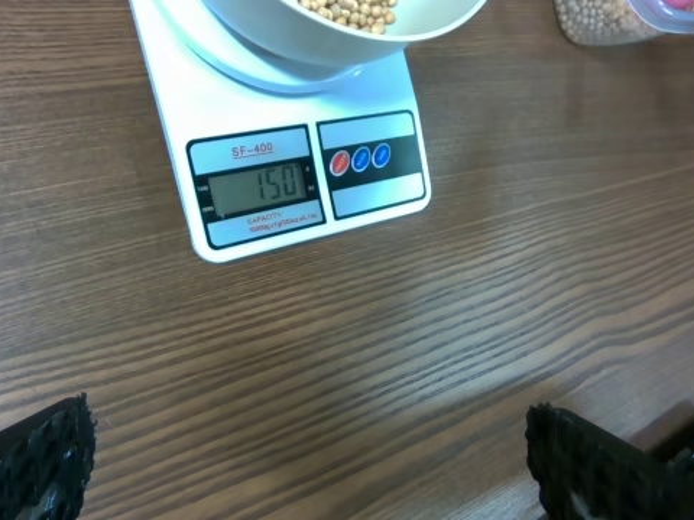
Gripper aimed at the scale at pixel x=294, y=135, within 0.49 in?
No

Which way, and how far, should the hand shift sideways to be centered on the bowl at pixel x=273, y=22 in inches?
left: 0.7

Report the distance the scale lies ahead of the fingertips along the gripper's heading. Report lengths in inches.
7.3

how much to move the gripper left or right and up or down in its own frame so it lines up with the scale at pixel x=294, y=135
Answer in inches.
left: 0.6, then up: 0.9

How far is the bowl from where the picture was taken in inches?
7.2

